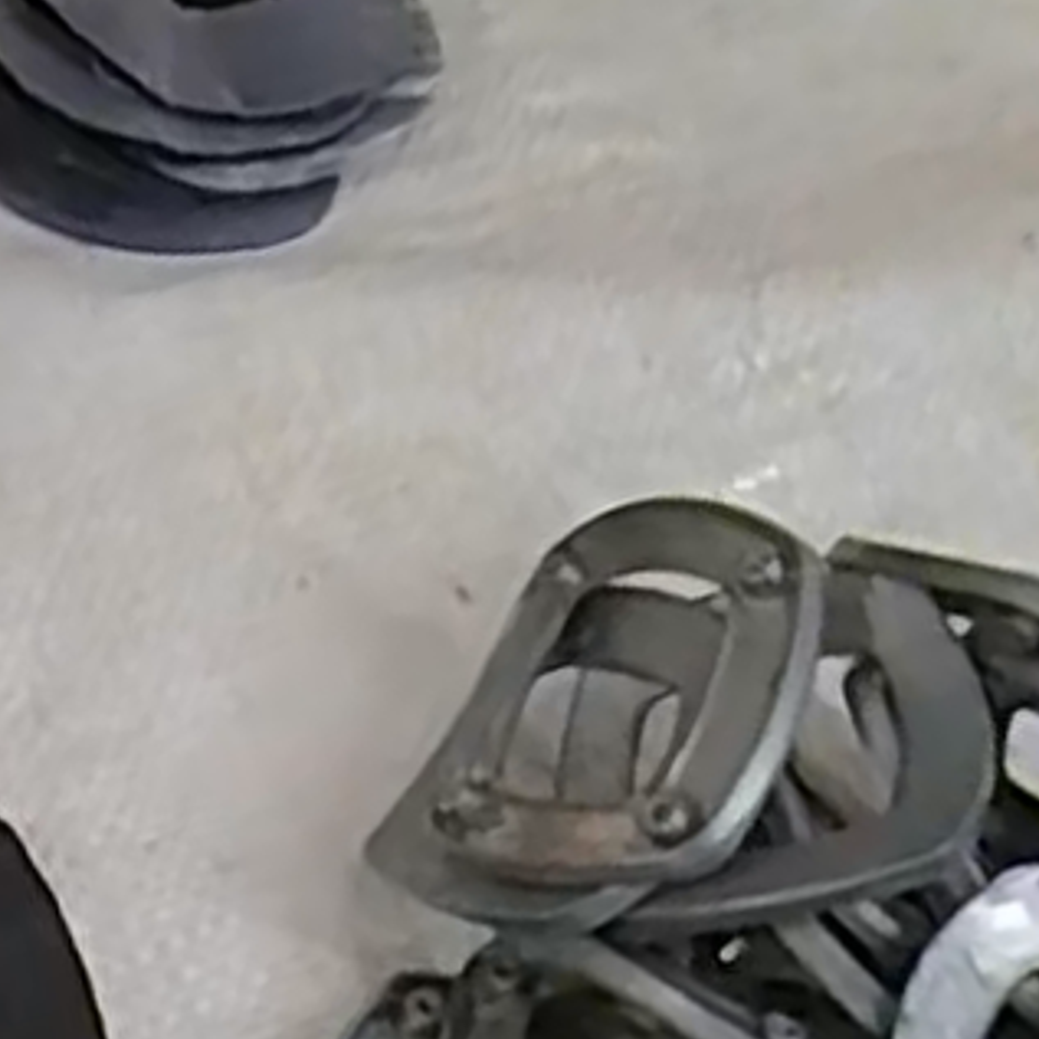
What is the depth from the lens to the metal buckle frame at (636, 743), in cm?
29.8
